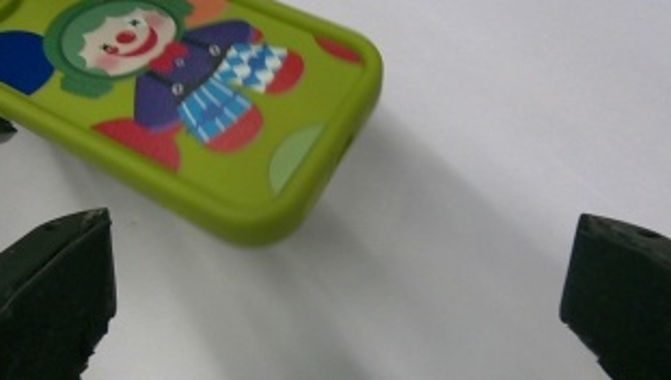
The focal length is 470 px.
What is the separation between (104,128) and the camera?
116 mm

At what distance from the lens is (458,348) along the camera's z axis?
0.16 m

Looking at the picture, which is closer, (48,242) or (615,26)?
(48,242)

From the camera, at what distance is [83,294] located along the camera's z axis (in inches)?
2.72

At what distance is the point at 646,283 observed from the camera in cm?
7.4

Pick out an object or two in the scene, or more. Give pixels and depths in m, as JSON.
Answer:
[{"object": "table", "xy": [533, 61], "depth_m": 0.225}, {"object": "green case", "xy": [160, 72], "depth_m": 0.127}]

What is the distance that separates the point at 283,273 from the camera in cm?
17.3

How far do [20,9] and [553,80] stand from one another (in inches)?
8.30

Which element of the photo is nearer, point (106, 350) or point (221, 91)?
point (221, 91)

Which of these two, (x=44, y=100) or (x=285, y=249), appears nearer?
(x=44, y=100)

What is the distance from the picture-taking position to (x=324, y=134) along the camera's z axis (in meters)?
0.12

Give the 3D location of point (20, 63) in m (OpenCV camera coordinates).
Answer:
(-0.089, -0.036, 0.124)

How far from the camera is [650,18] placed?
23.8 centimetres

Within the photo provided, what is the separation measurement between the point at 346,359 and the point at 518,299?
0.06m

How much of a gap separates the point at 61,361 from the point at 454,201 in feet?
0.49

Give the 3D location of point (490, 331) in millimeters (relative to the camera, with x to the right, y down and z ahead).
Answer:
(52, 47, 162)

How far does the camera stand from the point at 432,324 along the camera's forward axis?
0.535 feet

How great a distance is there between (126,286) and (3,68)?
8.6 centimetres
